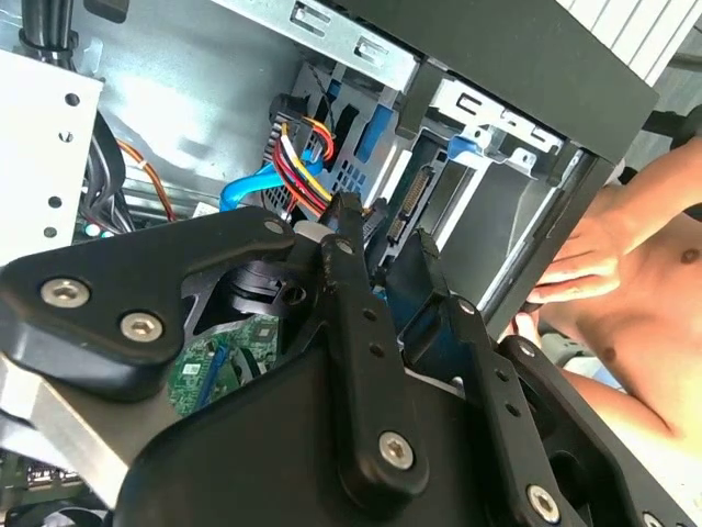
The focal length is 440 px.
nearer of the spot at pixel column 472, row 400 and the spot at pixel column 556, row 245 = spot at pixel column 472, row 400
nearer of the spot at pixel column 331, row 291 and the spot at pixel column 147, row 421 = spot at pixel column 147, row 421
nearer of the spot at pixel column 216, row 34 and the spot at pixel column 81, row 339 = spot at pixel column 81, row 339
